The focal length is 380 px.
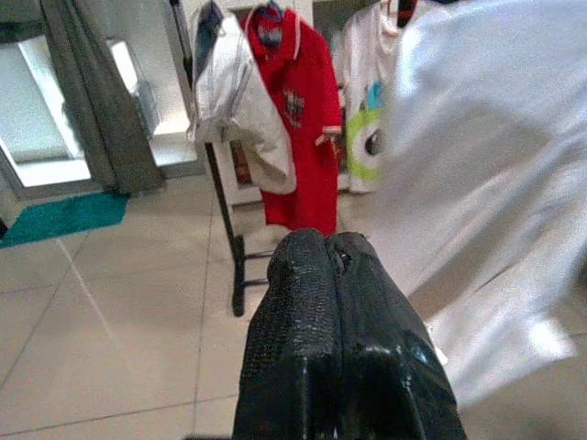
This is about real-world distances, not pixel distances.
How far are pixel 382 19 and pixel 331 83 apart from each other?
256 mm

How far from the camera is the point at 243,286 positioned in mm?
1180

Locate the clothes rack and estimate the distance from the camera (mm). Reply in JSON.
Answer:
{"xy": [221, 187], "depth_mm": 1063}

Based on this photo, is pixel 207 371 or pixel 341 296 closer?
pixel 341 296

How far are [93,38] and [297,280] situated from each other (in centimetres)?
162.4

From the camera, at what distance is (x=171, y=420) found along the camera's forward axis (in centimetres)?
87.6

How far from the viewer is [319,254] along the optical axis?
75 mm

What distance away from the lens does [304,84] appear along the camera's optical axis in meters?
0.861

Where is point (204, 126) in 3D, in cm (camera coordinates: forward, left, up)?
(85.1, 21.5, 21.3)

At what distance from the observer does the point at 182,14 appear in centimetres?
83.0

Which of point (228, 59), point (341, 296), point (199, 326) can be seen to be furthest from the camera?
point (199, 326)

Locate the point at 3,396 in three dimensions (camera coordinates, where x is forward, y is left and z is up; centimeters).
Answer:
(94.8, 75.4, -45.6)

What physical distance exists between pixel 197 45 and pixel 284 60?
0.652 ft

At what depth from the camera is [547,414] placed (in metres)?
0.852

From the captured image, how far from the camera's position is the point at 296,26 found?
806mm

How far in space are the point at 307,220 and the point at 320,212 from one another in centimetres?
5.3

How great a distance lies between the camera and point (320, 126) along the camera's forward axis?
34.12 inches

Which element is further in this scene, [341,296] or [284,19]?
[284,19]
